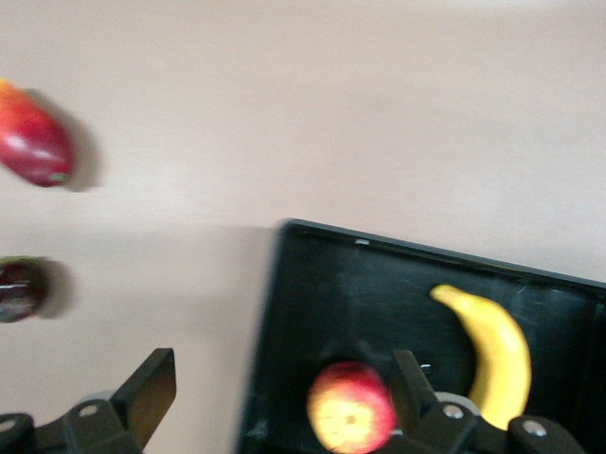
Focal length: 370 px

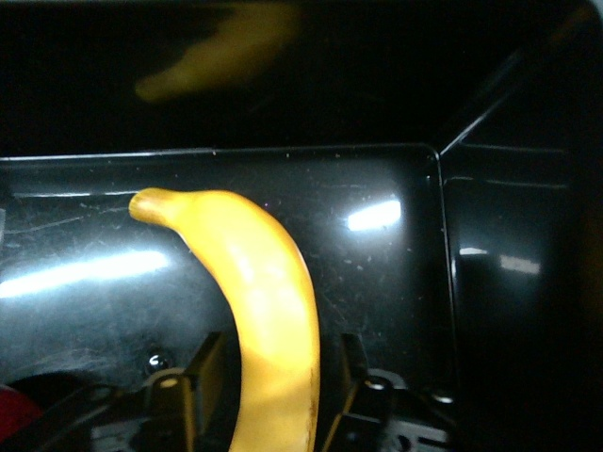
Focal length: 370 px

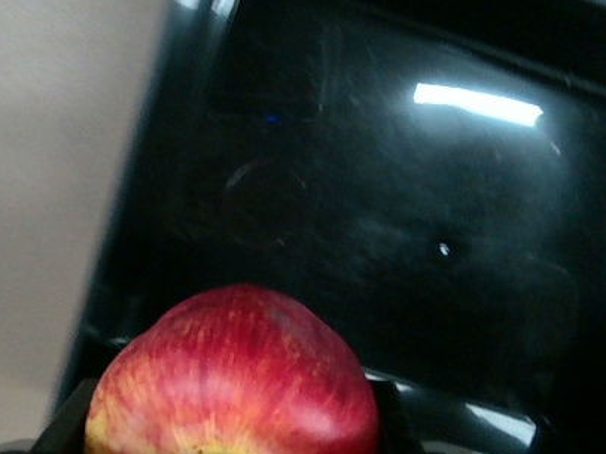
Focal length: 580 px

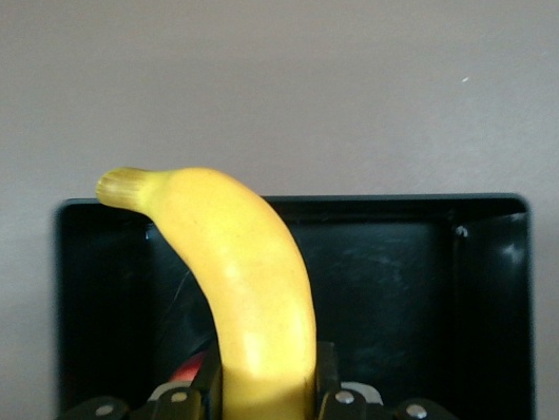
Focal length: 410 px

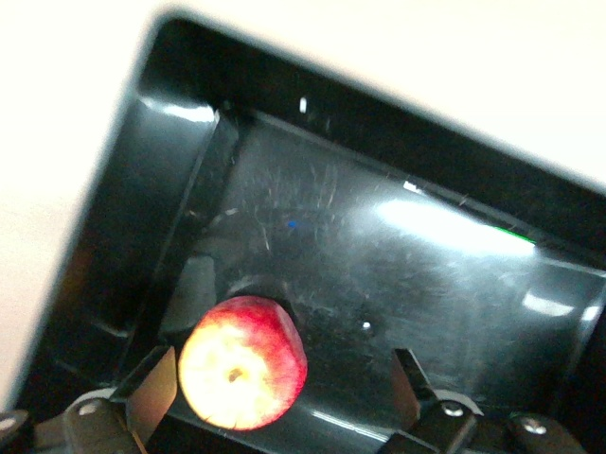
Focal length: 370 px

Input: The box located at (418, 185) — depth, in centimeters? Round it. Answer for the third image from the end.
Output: 31 cm
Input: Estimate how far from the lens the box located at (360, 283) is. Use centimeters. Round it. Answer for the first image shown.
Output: 36 cm
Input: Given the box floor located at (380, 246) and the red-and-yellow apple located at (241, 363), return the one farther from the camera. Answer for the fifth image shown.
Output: The box floor
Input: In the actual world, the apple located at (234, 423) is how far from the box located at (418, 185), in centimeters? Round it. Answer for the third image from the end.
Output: 22 cm
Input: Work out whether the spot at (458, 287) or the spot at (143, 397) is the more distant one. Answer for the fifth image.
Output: The spot at (458, 287)
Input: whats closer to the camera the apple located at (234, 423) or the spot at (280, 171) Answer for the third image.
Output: The apple located at (234, 423)
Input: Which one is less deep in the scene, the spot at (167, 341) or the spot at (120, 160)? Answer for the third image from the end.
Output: The spot at (167, 341)
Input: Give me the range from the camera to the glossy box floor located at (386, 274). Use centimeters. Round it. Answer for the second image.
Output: 19 cm
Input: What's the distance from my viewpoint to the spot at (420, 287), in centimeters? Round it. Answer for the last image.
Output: 25 cm
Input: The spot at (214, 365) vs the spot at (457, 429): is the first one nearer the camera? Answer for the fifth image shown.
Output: No
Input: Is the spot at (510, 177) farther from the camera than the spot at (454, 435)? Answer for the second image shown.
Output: Yes
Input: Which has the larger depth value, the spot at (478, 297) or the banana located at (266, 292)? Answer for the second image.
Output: The spot at (478, 297)
